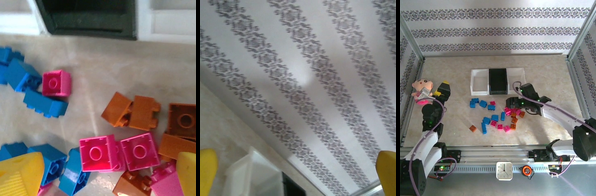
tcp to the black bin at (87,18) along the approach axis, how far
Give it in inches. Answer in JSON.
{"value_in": 5.4}
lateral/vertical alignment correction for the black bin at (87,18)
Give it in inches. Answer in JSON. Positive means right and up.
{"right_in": -1.0, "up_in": 3.0}
